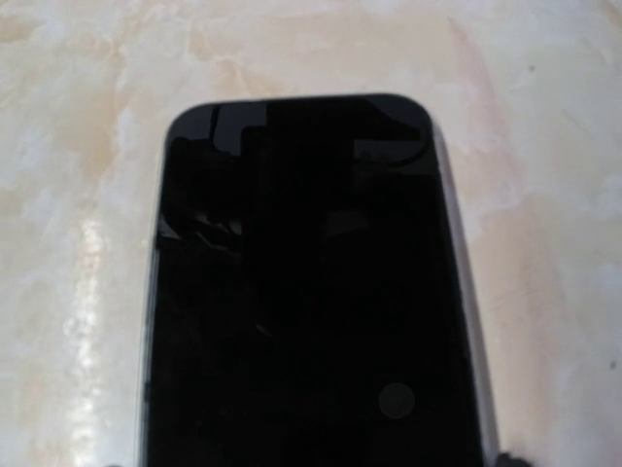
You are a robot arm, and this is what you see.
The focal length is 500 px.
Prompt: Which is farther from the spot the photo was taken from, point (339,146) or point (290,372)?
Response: point (339,146)

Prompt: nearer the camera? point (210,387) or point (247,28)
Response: point (210,387)

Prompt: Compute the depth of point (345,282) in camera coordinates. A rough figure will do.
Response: 0.11 m

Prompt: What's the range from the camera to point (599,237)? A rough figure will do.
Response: 0.12 m

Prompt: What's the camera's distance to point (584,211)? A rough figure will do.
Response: 0.12 m

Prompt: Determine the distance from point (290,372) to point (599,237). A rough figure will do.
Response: 0.09 m

